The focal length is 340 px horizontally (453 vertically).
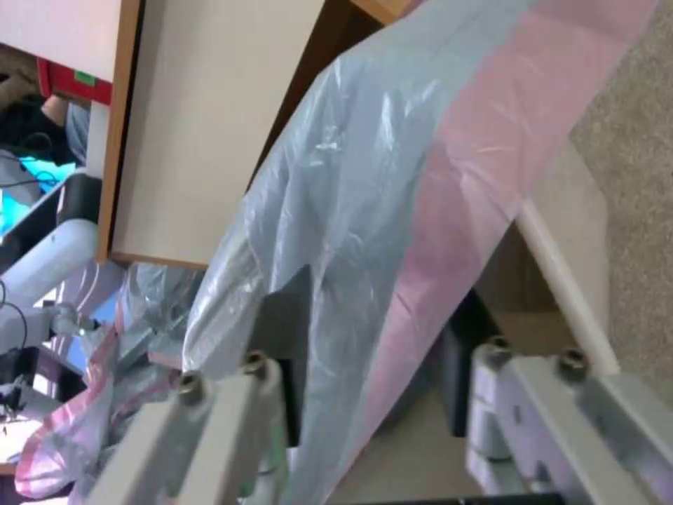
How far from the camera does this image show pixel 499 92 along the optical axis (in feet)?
0.30

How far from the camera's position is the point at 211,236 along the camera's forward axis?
0.53 meters

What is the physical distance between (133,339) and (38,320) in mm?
589

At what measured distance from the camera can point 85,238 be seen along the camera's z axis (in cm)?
127.9

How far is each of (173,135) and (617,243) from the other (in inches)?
19.69

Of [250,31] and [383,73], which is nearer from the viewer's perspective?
[383,73]

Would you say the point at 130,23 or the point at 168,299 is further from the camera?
the point at 168,299

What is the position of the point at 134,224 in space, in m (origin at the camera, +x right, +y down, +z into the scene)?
(-0.272, -0.028, 0.455)

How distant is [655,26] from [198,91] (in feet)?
1.58

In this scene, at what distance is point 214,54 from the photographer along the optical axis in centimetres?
35.3

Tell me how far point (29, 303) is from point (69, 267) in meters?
0.18

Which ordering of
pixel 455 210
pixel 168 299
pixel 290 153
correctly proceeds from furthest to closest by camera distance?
pixel 168 299 > pixel 290 153 > pixel 455 210

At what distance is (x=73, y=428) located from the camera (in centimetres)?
81.9

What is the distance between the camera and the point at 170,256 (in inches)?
20.35

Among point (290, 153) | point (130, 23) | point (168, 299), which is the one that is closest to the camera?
point (290, 153)

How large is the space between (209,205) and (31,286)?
1.21 m

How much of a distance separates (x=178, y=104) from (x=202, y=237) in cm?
18.2

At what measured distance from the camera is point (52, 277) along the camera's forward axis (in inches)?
49.16

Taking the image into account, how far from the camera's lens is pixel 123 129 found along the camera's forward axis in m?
0.35

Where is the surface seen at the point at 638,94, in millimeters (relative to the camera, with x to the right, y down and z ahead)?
(318, -125, 359)

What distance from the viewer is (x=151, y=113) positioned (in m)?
0.37

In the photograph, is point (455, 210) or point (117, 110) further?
point (117, 110)

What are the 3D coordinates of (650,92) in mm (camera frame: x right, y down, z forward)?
(325, -124, 353)
